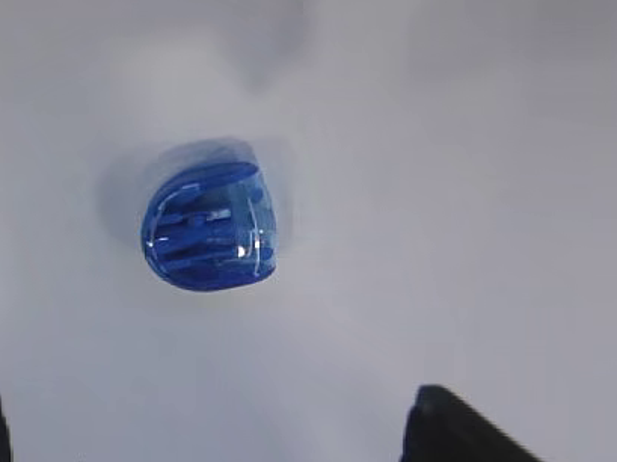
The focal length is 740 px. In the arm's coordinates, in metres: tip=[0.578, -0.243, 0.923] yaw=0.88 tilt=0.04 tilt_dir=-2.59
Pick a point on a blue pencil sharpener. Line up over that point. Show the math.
Blue pencil sharpener: pixel (210, 231)
Where the gripper would land: (210, 195)
Offset right in the picture ≈ 0.000 m
Offset up in the picture ≈ -0.010 m
Picture right, in the arm's axes = (cos(yaw), sin(yaw)) = (cos(0.88), sin(0.88)) = (0.637, 0.771)
Picture up, in the arm's axes = (-sin(yaw), cos(yaw)) = (-0.771, 0.637)
Move = offset right × picture right + offset up × picture up = 0.000 × (0.637, 0.771) + (-0.010) × (-0.771, 0.637) = (0.008, -0.006) m
Goal = tip + move = (0.578, -0.243) + (0.008, -0.006) = (0.586, -0.249) m
Length of the move = √(0.008² + (-0.006)²) = 0.010 m
Lined up before the move (within 0.02 m)? 0.010 < 0.02, so yes
